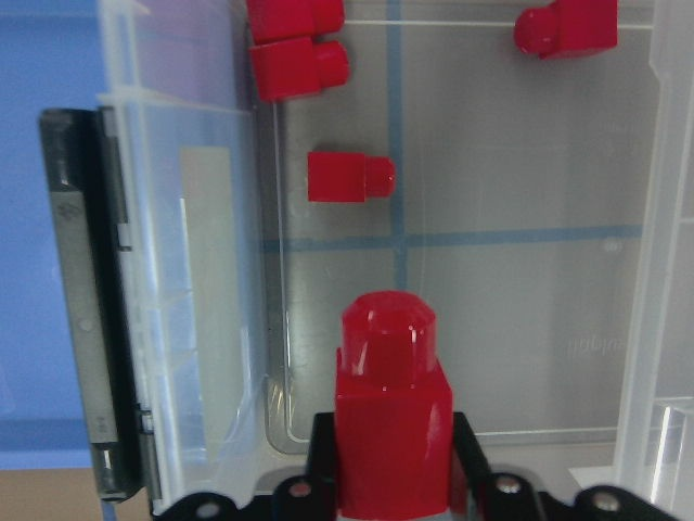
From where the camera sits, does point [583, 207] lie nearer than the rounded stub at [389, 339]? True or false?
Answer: False.
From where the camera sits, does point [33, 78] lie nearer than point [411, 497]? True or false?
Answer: False.
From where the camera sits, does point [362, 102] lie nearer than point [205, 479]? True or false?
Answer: False.
